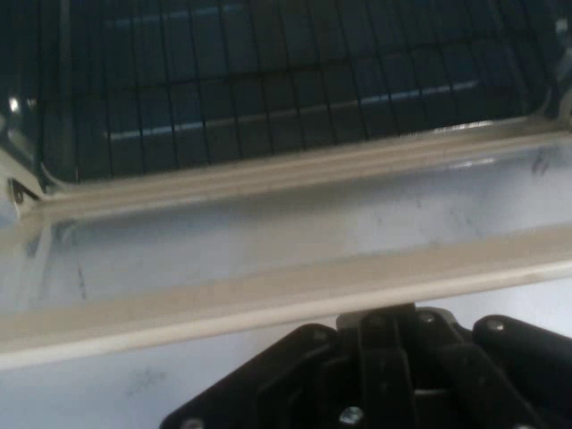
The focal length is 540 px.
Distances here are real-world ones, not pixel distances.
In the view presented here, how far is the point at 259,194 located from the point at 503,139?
0.609 ft

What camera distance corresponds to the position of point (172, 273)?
0.405 metres

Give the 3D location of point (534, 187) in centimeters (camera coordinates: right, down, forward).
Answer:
(19.1, -2.1, 42.0)

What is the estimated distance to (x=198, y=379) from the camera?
0.377 meters

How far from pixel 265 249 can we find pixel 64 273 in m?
0.150

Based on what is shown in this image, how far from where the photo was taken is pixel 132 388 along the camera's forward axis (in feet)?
1.233

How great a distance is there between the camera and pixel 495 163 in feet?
1.403

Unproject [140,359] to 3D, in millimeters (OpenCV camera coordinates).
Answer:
(-103, 103, 383)

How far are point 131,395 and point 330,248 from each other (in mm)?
174

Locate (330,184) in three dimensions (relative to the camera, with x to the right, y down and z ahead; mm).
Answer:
(34, -23, 424)

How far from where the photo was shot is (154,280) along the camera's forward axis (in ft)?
1.324

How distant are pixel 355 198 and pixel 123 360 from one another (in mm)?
207

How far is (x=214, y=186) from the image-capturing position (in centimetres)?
39.4

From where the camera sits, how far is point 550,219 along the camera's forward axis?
16.15 inches

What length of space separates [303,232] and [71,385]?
0.641 feet

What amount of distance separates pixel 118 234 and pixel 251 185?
11.1cm

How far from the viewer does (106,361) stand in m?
0.384

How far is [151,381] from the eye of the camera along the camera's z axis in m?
0.377
